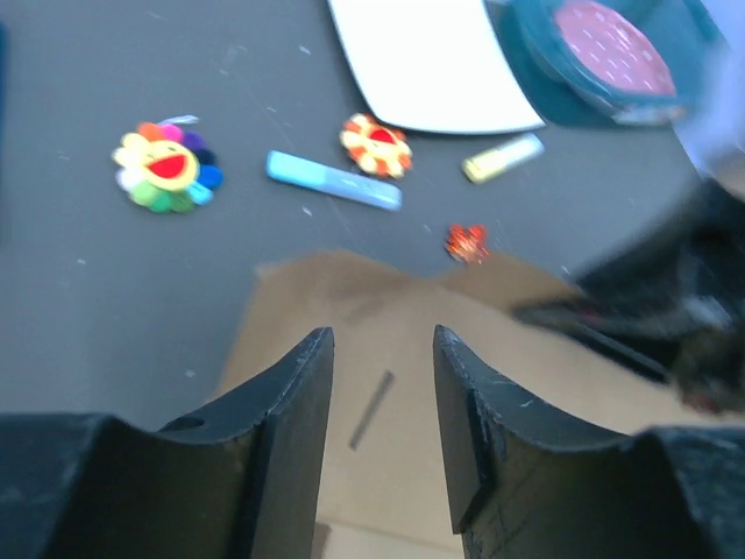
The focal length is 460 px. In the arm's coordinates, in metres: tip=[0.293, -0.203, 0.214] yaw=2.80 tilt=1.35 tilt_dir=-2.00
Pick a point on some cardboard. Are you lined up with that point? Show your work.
Cardboard: at (384, 486)
Where the gripper would land if lowered straight down: (277, 426)
Error right in the picture ≈ 0.075 m
Error up in the picture ≈ -0.036 m
Picture right, in the arm's axes = (cos(yaw), sin(yaw)) = (cos(2.80), sin(2.80)) = (-0.942, 0.335)
Picture up, in the arm's axes = (-sin(yaw), cos(yaw)) = (-0.335, -0.942)
Move = error right × picture right + error up × picture up = 0.075 × (-0.942, 0.335) + (-0.036) × (-0.335, -0.942) = (-0.059, 0.059) m
New position = tip + move = (0.293, -0.203) + (-0.059, 0.059) = (0.234, -0.144) m
Distance to move = √((-0.059)² + 0.059²) = 0.083 m
Lined up (within 0.02 m)? 0.083 ≥ 0.02, so no
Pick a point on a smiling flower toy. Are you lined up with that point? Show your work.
Smiling flower toy: at (169, 174)
Where the gripper would land if lowered straight down: (277, 426)
Error right in the picture ≈ -0.101 m
Error up in the picture ≈ 0.169 m
Picture right, in the arm's axes = (cos(yaw), sin(yaw)) = (cos(2.80), sin(2.80)) = (-0.942, 0.335)
Picture up, in the arm's axes = (-sin(yaw), cos(yaw)) = (-0.335, -0.942)
Move = error right × picture right + error up × picture up = -0.101 × (-0.942, 0.335) + 0.169 × (-0.335, -0.942) = (0.039, -0.193) m
New position = tip + move = (0.293, -0.203) + (0.039, -0.193) = (0.332, -0.396) m
Distance to move = √(0.039² + (-0.193)²) = 0.197 m
Lined up (within 0.02 m)? 0.197 ≥ 0.02, so no
